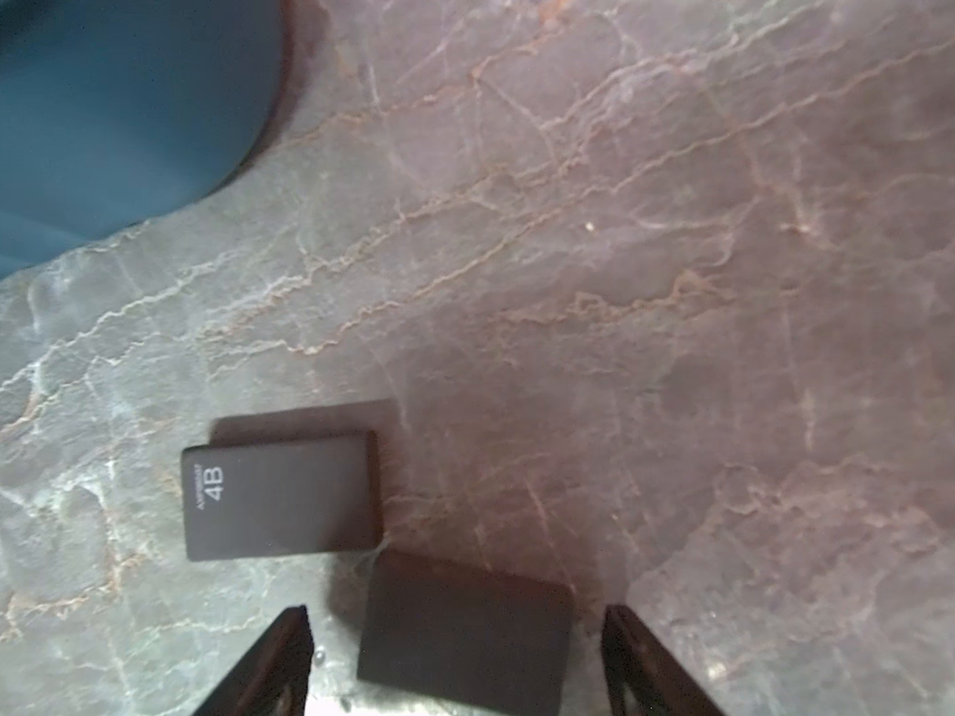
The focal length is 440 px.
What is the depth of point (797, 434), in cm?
9.9
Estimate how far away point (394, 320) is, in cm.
10.9
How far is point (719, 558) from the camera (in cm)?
10.0
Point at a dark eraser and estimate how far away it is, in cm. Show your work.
Location: (466, 632)
Opposite edges: (366, 615), (567, 656)
Span in pixels = sqrt((567 - 366)**2 + (656 - 615)**2) = 205 px
True span ~ 4.4 cm
Depth = focal length * true span / span in pixels = 440 * 4.4 / 205 = 9.4 cm
